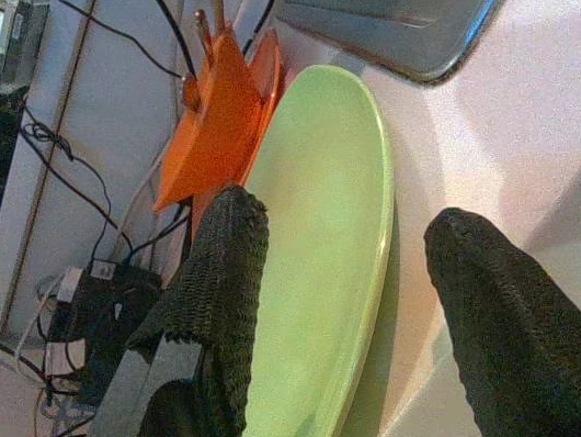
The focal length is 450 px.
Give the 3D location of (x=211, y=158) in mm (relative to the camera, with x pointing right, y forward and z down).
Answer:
(-68, 382, -51)

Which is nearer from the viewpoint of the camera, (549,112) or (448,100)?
(549,112)

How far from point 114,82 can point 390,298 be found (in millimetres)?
533

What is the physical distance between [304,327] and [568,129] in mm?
138

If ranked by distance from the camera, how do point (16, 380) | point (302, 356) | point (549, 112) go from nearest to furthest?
point (549, 112) < point (302, 356) < point (16, 380)

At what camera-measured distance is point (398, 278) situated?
0.16 meters

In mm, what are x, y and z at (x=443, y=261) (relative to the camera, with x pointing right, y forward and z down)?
(34, 97, 10)

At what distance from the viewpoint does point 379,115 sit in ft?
0.56

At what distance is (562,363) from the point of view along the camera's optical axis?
5.9 centimetres

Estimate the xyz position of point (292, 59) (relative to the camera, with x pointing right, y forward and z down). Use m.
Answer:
(0.002, 0.402, -0.145)

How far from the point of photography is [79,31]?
0.54 metres

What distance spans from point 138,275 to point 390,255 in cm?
56.2

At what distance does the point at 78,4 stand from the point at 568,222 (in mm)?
581

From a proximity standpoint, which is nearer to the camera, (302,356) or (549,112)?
(549,112)

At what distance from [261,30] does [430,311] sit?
505 mm

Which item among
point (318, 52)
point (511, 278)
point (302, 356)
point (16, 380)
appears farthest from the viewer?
point (16, 380)

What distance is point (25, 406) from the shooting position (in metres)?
0.68

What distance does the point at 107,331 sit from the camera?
615 millimetres

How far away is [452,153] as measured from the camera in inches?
6.03

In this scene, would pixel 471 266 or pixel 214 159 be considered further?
pixel 214 159

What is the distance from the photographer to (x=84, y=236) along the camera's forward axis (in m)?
0.68

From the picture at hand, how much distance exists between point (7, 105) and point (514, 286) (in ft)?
2.24

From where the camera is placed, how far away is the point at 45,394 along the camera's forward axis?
2.127ft
